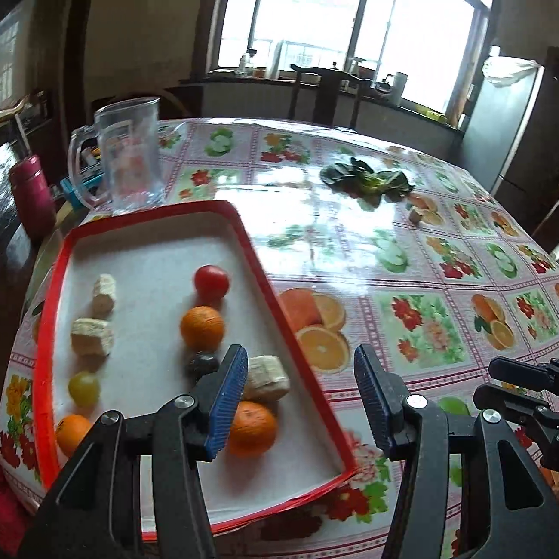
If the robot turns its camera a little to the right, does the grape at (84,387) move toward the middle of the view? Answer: No
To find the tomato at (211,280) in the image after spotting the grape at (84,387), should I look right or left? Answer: Right
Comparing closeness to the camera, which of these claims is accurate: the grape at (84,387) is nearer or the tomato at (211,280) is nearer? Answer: The grape is nearer
